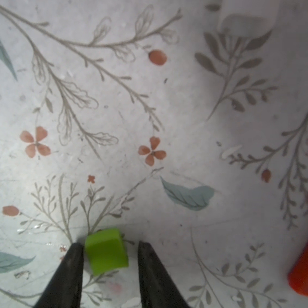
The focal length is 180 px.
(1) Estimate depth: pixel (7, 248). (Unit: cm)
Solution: 8.2cm
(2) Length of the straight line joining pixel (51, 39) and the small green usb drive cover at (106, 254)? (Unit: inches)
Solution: 3.7in
